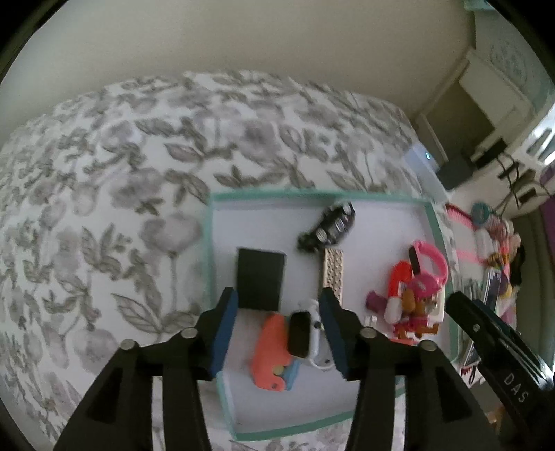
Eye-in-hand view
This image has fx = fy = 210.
Out of pixel (268, 144) and the floral bedspread at (104, 208), closest to the camera is the floral bedspread at (104, 208).
The camera depth at pixel (227, 122) is 24.7 centimetres.
The 3D distance between pixel (291, 238) and the floral bedspread at (104, 208) comes to 22.6 centimetres.
In this image, the depth of pixel (385, 75) is roughly 33.8 centimetres.
Between pixel (142, 260) and pixel (245, 124), the one lying at greater depth is pixel (245, 124).
The 3D distance between pixel (245, 124) and pixel (302, 71) comes to 25.2 centimetres.
